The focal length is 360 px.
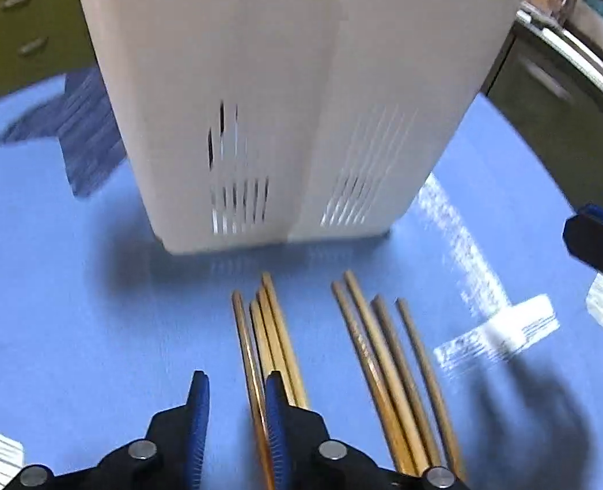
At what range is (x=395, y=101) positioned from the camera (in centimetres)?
11.8

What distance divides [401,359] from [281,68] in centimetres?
14.2

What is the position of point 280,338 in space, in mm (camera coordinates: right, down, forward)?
(-9, 44, 164)

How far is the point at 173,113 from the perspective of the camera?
0.334ft

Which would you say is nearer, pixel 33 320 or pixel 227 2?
pixel 227 2

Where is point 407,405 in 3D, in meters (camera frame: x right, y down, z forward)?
(0.055, 0.075, 0.156)

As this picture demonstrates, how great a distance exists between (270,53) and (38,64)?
148.8 centimetres

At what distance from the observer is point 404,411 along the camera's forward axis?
15.3cm

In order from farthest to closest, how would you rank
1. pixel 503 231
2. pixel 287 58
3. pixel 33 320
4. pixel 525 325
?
pixel 503 231, pixel 525 325, pixel 33 320, pixel 287 58

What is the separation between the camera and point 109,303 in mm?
159

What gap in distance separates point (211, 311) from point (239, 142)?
8.6cm

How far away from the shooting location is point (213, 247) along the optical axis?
18.0 cm

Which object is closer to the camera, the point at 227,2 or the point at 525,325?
the point at 227,2

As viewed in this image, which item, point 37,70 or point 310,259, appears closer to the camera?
point 310,259

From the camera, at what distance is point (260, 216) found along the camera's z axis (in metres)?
0.17

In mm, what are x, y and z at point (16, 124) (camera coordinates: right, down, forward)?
(-239, -119, 225)

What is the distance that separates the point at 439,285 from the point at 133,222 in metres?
0.18

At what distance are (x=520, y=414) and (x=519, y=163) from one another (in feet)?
0.77

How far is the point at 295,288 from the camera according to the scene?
182 mm

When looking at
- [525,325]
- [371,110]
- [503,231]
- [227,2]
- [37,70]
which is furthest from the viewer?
[37,70]

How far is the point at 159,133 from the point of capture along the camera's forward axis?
0.352 ft

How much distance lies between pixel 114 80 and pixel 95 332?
0.399 feet

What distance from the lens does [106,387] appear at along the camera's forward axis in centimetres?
13.6
